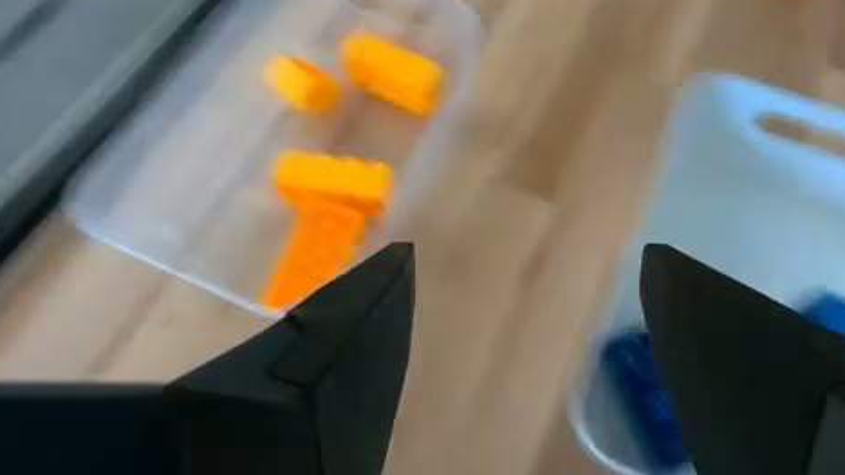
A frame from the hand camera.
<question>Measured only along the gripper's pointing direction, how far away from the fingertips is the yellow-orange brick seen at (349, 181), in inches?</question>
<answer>8.2 inches</answer>
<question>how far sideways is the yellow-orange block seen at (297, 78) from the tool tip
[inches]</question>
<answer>5.0 inches to the left</answer>
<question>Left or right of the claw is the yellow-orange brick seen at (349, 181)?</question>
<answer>left</answer>
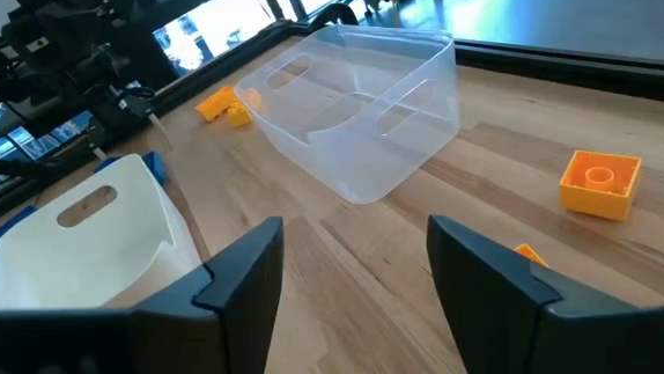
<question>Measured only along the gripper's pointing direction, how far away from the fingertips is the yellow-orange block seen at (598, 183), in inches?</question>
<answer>3.8 inches</answer>
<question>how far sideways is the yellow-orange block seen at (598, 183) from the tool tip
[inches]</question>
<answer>5.7 inches to the right</answer>
